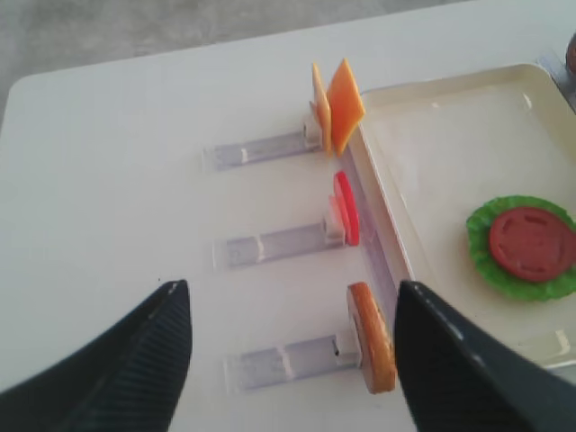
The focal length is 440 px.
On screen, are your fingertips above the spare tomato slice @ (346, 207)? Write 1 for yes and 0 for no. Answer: 0.
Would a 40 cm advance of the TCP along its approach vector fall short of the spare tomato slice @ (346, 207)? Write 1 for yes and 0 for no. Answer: 0
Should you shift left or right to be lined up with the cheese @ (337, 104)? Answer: Right.
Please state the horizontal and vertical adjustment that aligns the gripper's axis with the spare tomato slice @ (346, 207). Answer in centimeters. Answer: 5.8 cm to the right, 9.5 cm down.
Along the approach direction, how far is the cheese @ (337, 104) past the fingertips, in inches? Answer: 16.5 in.
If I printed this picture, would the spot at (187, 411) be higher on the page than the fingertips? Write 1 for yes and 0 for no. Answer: 0.
